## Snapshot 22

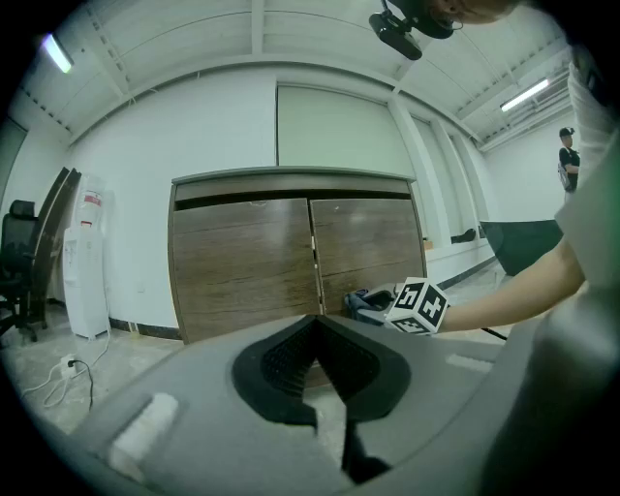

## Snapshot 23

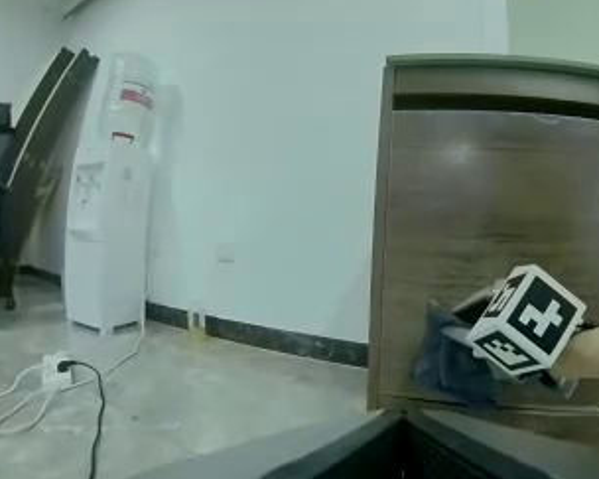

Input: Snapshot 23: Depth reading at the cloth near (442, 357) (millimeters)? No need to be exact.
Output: The cloth near (442, 357) has a depth from the camera of 340mm.
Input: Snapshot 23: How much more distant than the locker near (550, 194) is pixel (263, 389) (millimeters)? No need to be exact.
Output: The distance from the camera to pixel (263, 389) minus the distance to the locker near (550, 194) comes out to 511mm.
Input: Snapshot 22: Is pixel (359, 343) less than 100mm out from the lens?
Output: Yes.
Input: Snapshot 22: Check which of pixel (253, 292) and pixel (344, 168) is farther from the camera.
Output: Given pixel (253, 292) and pixel (344, 168), the farther one from the lens is pixel (344, 168).
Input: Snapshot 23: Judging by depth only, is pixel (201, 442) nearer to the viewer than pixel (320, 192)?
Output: Yes.
